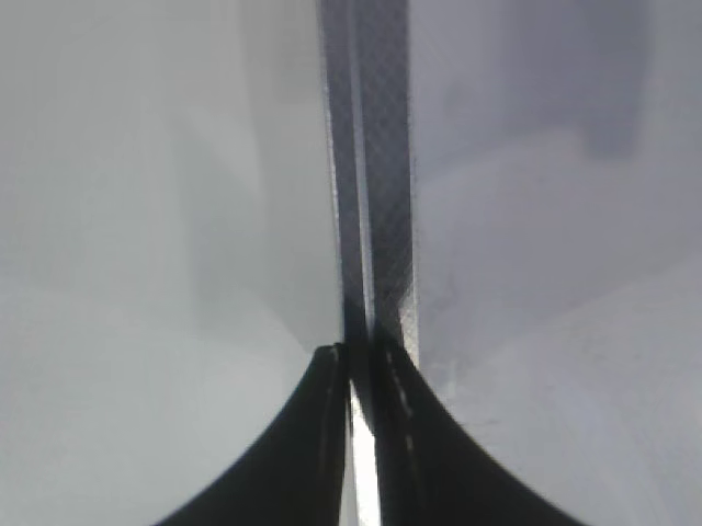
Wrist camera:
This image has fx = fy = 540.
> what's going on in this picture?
two dark gripper fingers are reaching toward a long, dark grey strip with a lighter line down it, against a pale grey surface.
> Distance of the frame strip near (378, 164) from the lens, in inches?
4
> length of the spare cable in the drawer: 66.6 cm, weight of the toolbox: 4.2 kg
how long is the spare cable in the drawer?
the spare cable is 66.6 cm long.
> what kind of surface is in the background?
a plain, pale grey surface
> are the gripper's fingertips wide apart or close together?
they're close together, almost touching.
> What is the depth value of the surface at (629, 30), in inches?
4
